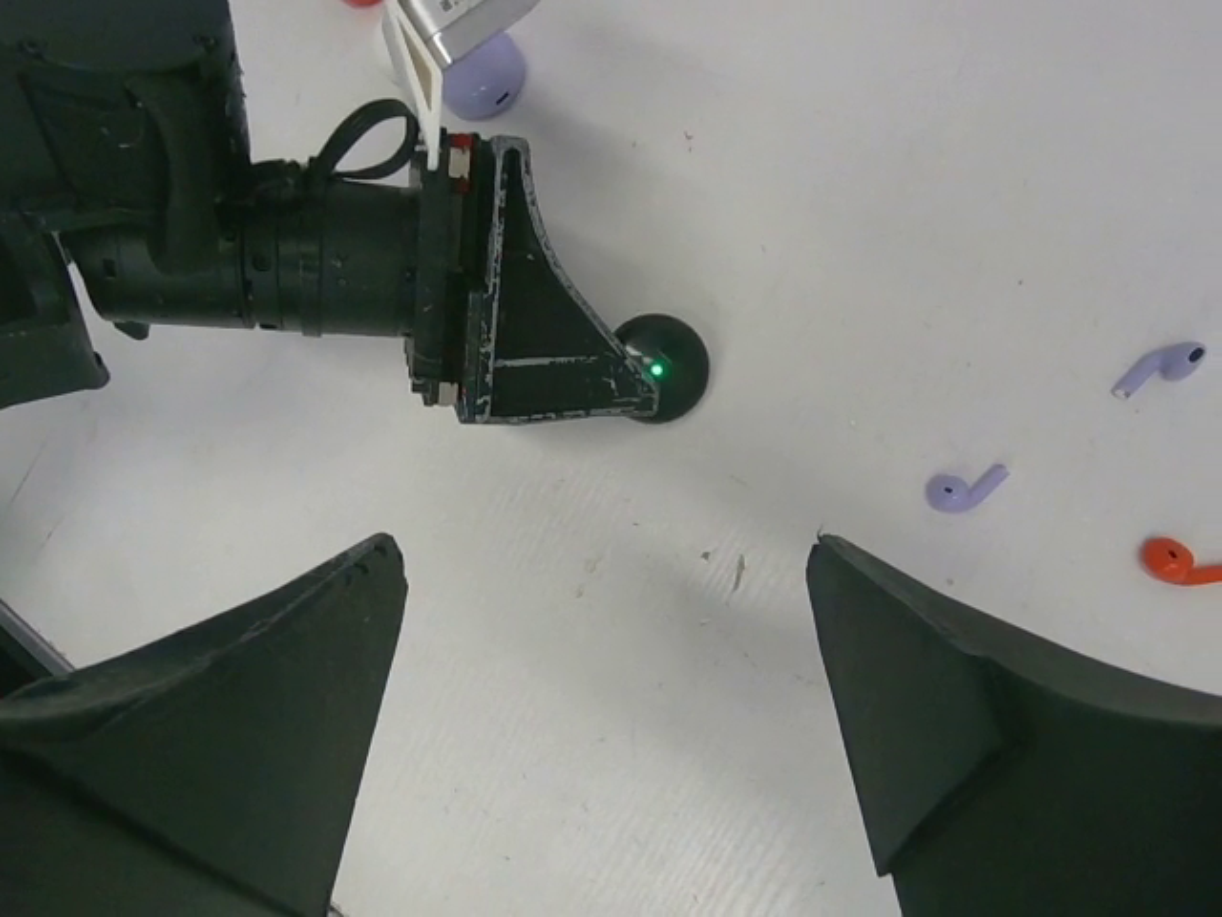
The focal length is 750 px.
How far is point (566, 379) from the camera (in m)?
0.29
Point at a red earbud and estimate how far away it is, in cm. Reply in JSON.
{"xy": [1169, 562], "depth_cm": 27.8}
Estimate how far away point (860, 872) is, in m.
0.29
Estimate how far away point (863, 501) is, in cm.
31.7
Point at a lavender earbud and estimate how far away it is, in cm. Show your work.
Pixel: (948, 491)
Edge pixels: (927, 497), (1000, 485)
Apparent size = √((1000 - 927)² + (497 - 485)²) = 74 px
Physical size ≈ 2.9 cm
Depth = focal length × physical size / apparent size = 750 × 2.9 / 74 = 29.4 cm
